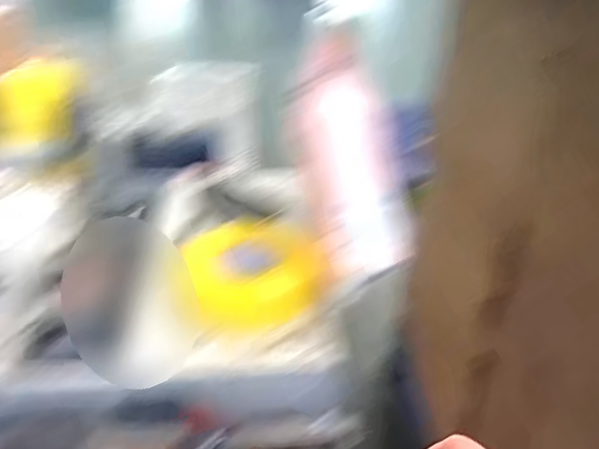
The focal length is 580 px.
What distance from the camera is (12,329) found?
0.779 metres

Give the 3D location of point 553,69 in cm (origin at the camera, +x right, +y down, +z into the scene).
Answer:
(46.8, -28.7, 105.1)

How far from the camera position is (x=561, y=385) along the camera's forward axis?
0.924 metres

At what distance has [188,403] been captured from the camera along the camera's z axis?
69.5 cm

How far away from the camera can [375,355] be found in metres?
1.706

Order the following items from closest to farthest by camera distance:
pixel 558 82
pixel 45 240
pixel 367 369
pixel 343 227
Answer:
pixel 343 227 < pixel 45 240 < pixel 558 82 < pixel 367 369

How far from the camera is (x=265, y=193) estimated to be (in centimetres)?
106.5

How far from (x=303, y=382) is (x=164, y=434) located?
0.176m

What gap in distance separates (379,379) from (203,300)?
3.233 ft

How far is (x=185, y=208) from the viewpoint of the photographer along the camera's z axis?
0.956 metres

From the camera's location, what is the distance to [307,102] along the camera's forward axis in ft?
2.647

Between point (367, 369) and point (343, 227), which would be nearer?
point (343, 227)

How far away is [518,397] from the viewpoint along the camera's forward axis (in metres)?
1.041

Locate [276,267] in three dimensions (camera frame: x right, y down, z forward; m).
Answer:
(-0.033, 0.062, 0.840)

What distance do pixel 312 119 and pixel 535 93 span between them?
0.613 meters

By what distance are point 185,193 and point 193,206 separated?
7.2cm

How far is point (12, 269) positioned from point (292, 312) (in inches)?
15.88

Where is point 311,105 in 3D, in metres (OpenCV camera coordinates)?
(0.017, -0.165, 0.801)

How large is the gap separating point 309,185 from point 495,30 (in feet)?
2.148

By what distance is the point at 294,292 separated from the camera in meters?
0.822

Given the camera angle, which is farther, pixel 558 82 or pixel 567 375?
pixel 558 82

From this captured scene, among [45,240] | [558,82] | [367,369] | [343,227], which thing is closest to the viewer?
[343,227]
